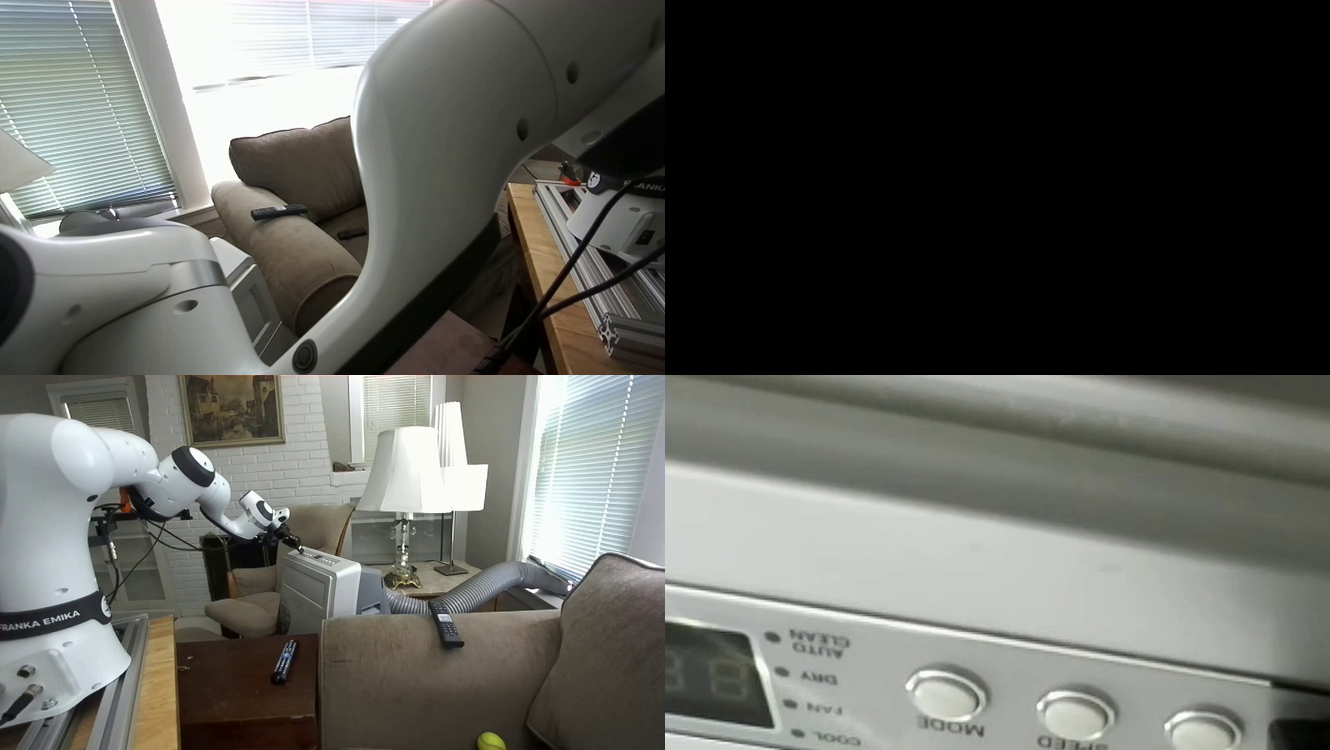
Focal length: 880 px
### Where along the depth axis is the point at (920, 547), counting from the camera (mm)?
Roughly 156 mm from the viewpoint.

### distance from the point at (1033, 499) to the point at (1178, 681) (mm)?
Just about 45 mm.

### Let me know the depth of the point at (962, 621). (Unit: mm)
Estimated at 165 mm.

